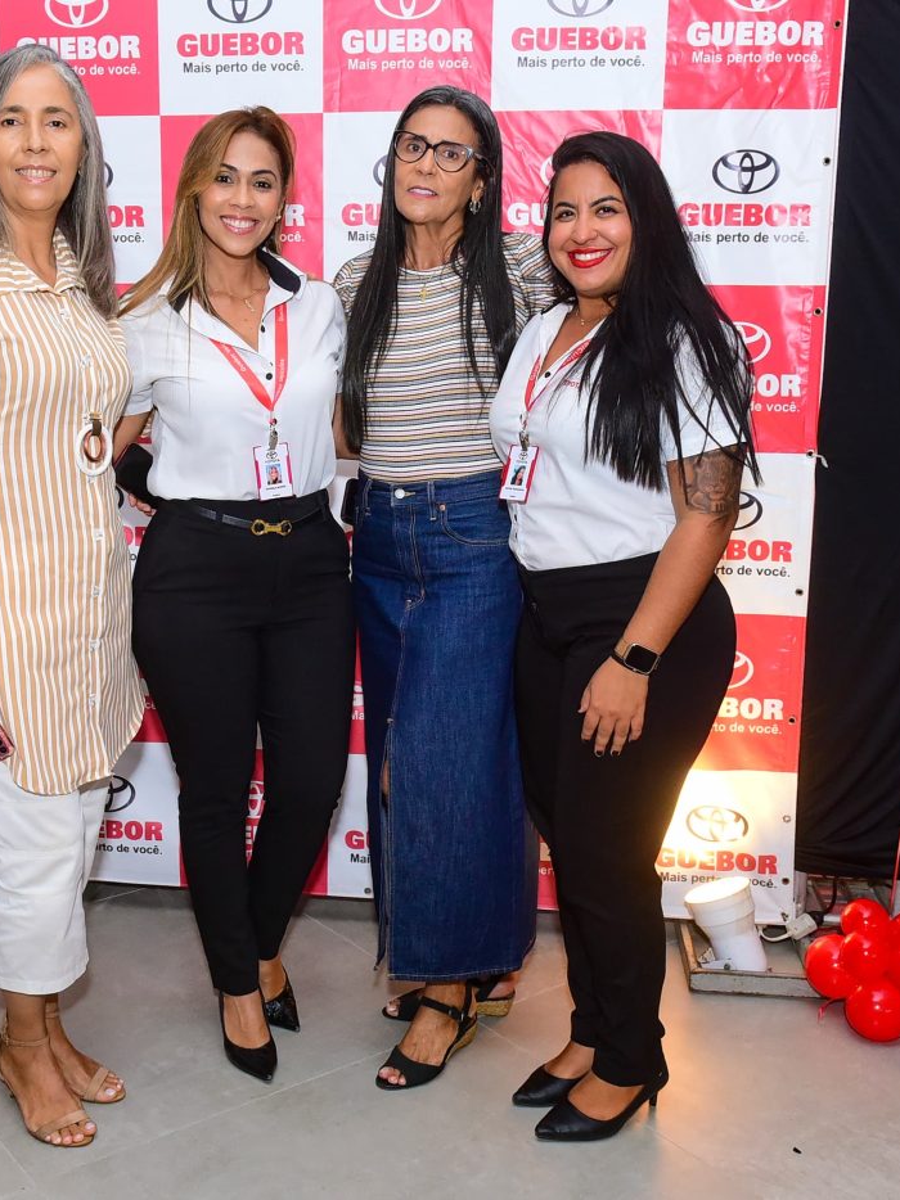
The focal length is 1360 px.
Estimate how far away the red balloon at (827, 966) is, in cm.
274.0
